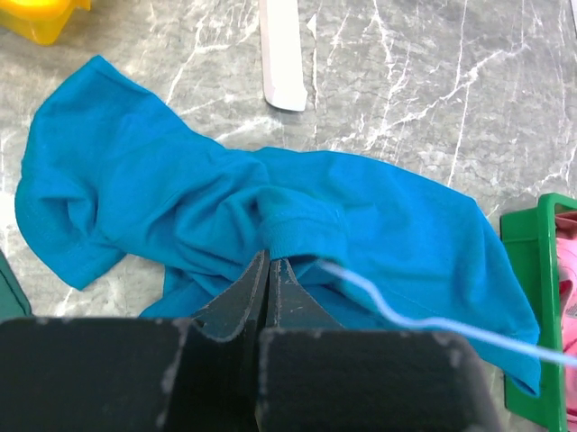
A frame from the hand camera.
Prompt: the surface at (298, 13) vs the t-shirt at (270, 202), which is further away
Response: The surface at (298, 13) is more distant.

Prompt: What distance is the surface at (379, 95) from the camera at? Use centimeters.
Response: I'd say 36.3 centimeters.

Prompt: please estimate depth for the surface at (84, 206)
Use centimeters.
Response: The camera is 21.3 centimeters from the surface at (84, 206).

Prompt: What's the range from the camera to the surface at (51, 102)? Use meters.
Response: About 0.214 meters from the camera.

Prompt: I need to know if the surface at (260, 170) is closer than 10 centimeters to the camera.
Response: No.

